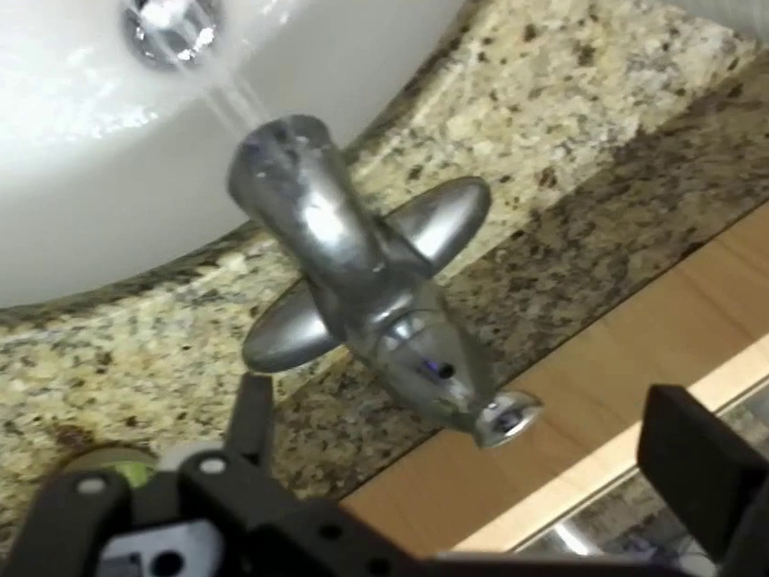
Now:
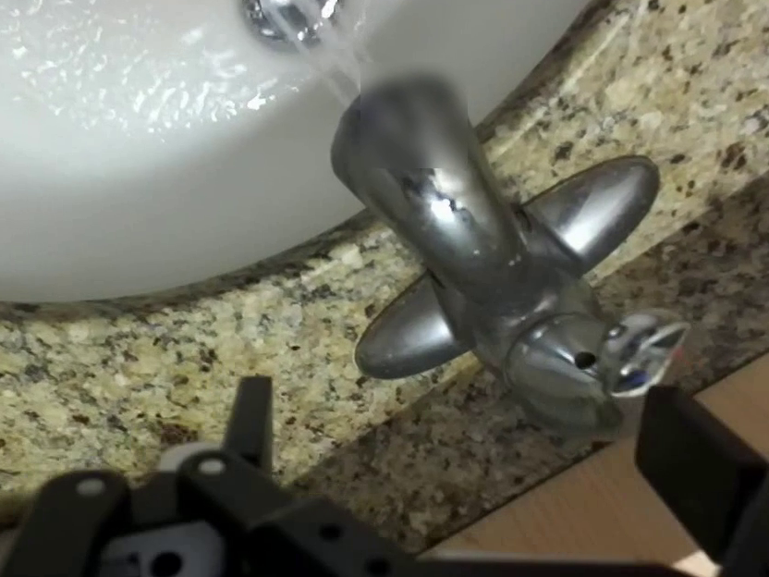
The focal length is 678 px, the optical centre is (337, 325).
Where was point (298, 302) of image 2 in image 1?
[188, 306]
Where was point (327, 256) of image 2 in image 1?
[215, 264]
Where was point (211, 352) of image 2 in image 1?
[107, 355]
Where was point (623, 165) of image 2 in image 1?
[463, 184]
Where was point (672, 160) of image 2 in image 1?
[500, 180]
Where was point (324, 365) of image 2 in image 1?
[213, 363]
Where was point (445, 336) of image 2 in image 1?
[321, 332]
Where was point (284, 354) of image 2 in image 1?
[176, 354]
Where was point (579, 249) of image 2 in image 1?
[430, 254]
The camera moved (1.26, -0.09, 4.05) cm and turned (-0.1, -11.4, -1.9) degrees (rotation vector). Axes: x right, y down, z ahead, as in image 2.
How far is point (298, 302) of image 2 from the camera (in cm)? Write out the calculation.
Same point in image 1: (188, 306)
Lens distortion: small
Without the rotation = (188, 306) rotated by (0.1, 11.4, 1.9) degrees = (326, 303)
Parallax in x = 326 - 298 = 28 px
Pixels from centre = 326 - 337 = -11 px
Depth = (focal length * move right - pixels from centre * move ahead) / parallax = (678 * 1.26 - (-11) * 4.05) / 28 = (854.28 - (-44.55)) / 28 = 898.83 / 28 = 32.1 cm
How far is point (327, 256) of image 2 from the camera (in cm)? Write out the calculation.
Same point in image 1: (215, 264)
Lens distortion: small
Without the rotation = (215, 264) rotated by (0.1, 11.4, 1.9) degrees = (353, 262)
Parallax in x = 353 - 327 = 26 px
Pixels from centre = 353 - 337 = 16 px
Depth = (focal length * move right - pixels from centre * move ahead) / parallax = (678 * 1.26 - 16 * 4.05) / 26 = (854.28 - 64.8) / 26 = 789.48 / 26 = 30.4 cm
